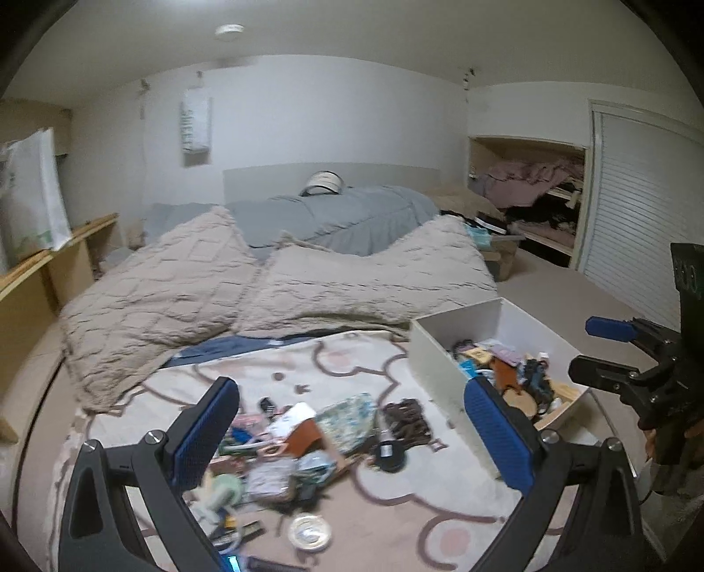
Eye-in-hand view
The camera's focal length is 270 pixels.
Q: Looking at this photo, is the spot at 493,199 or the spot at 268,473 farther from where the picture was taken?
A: The spot at 493,199
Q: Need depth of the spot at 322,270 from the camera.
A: 75.7 centimetres
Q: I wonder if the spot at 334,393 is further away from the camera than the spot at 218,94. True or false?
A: False
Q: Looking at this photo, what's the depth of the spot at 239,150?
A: 99.3 centimetres
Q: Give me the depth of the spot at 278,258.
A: 82.9 centimetres
